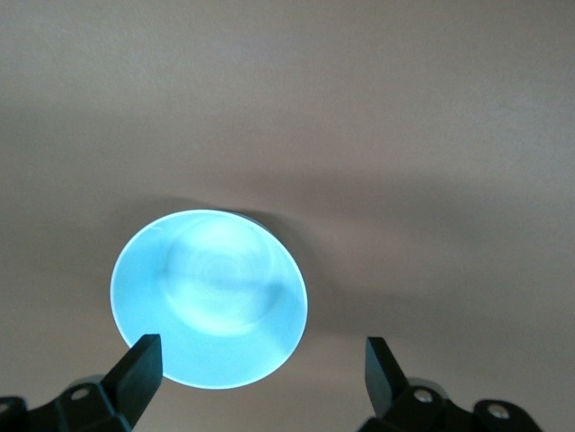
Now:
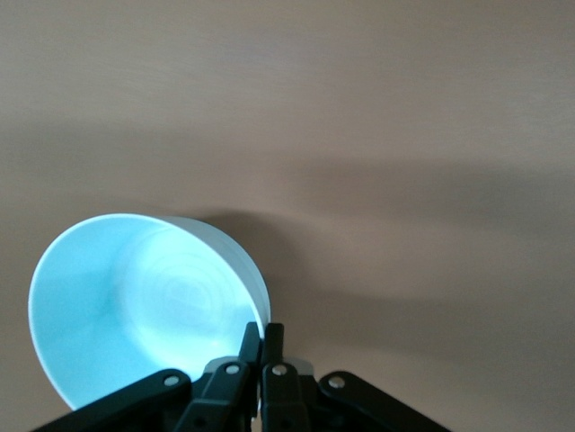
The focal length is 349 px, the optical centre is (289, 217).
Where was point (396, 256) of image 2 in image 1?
[308, 214]
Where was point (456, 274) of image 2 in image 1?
[355, 232]
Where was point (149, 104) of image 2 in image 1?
[98, 68]
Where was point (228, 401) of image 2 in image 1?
on the gripper
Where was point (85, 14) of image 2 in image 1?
out of view
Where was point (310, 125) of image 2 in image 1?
[241, 99]
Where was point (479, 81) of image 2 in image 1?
[376, 75]
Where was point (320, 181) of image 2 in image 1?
[247, 147]
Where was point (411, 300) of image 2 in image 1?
[319, 252]
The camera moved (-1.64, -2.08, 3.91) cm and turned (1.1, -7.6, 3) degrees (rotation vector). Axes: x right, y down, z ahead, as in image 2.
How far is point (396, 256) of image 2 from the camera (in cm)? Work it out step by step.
In image 1: (308, 214)
Lens distortion: small
Without the rotation = (308, 214) rotated by (-1.1, 7.6, -3) degrees = (355, 218)
Disparity in x = 355 - 396 = -41 px
Pixels from centre = 355 - 289 = 66 px
Depth = (focal length × move right - pixels from centre × move ahead) / disparity = (349 × (-1.64) - 66 × 3.91) / (-41) = (-572.36 - 258.06) / (-41) = -830.42 / (-41) = 20.3 cm
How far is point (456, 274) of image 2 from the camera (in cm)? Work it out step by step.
In image 1: (355, 232)
Lens distortion: small
Without the rotation = (355, 232) rotated by (-1.1, 7.6, -3) degrees = (405, 235)
Disparity in x = 405 - 456 = -51 px
Pixels from centre = 405 - 289 = 116 px
Depth = (focal length × move right - pixels from centre × move ahead) / disparity = (349 × (-1.64) - 116 × 3.91) / (-51) = (-572.36 - 453.56) / (-51) = -1025.92 / (-51) = 20.1 cm
